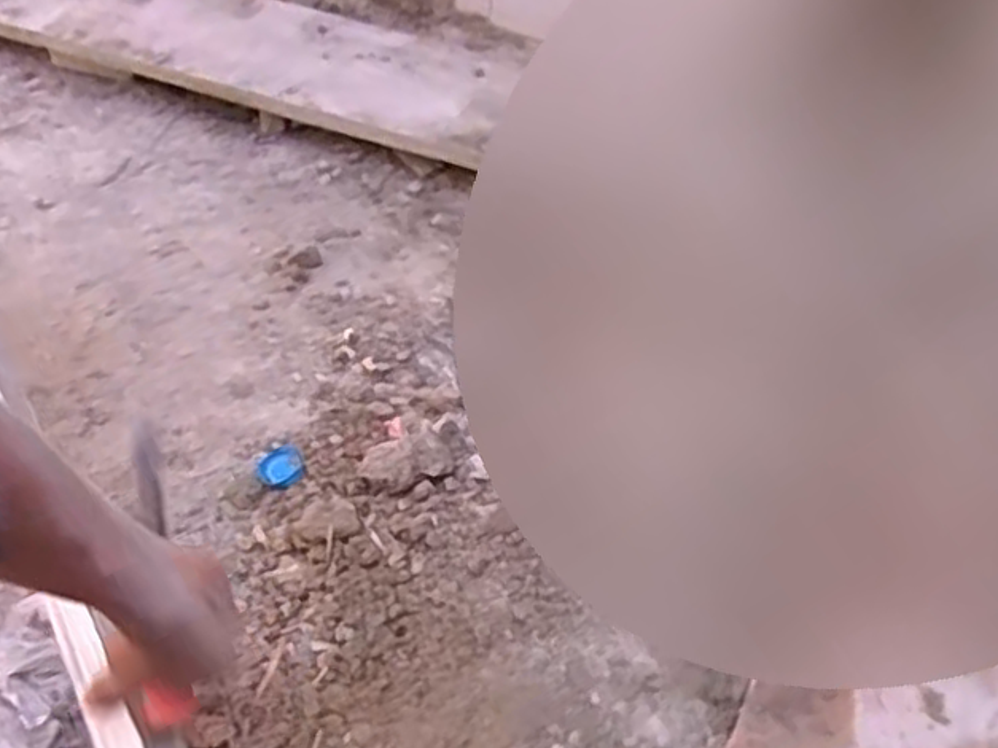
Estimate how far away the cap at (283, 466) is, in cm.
120.2
